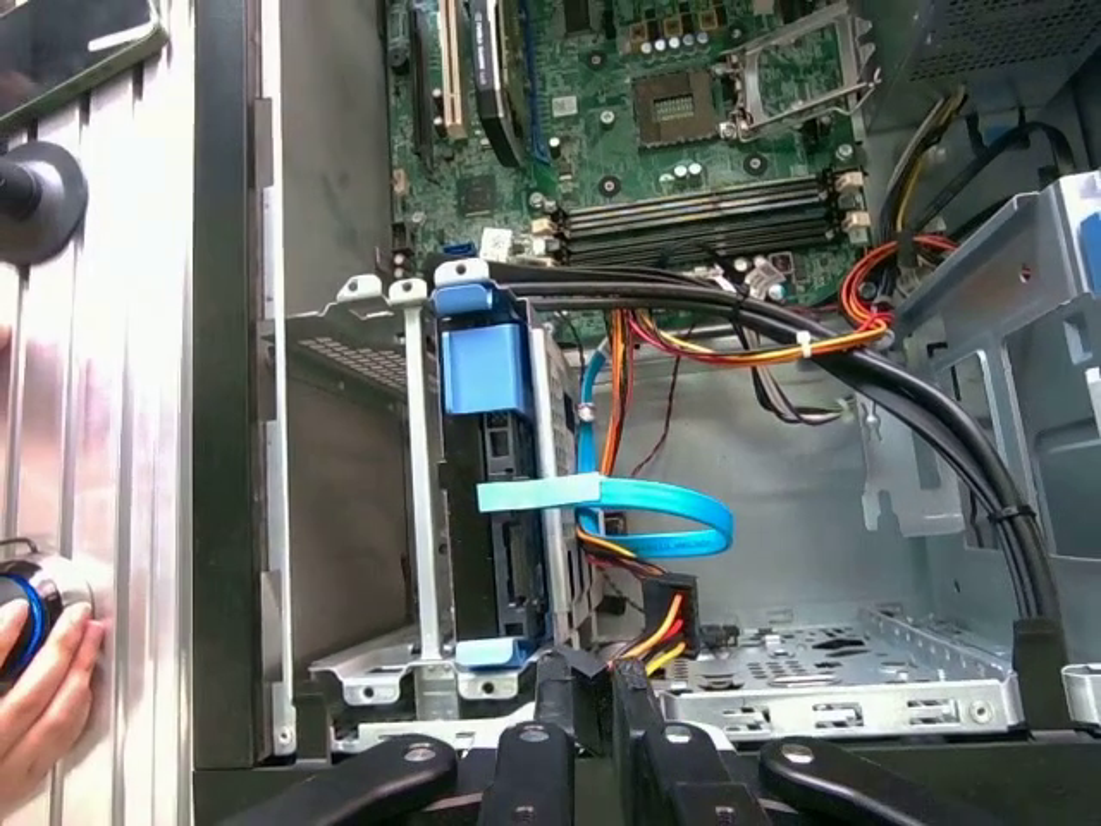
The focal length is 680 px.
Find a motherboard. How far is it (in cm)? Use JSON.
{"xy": [578, 133], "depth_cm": 36.5}
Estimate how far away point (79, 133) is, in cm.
44.6
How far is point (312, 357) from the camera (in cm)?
26.6
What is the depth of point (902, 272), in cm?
31.4
